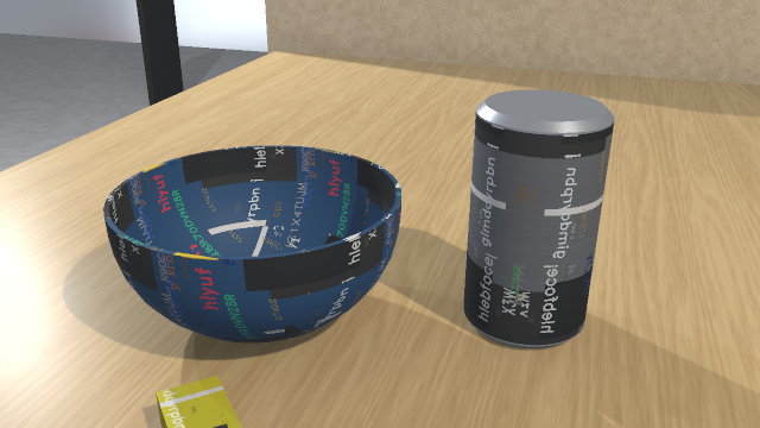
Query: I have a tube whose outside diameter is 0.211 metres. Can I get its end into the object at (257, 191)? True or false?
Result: False
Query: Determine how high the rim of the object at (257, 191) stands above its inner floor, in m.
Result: 0.067
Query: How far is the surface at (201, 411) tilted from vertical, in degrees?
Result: 90
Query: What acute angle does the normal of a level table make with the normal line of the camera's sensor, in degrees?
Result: 66
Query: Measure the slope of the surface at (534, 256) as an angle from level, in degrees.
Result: 90
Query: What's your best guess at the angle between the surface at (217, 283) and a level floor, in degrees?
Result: 85
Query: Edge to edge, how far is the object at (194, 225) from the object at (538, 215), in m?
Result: 0.036
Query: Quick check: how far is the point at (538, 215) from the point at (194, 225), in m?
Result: 0.209
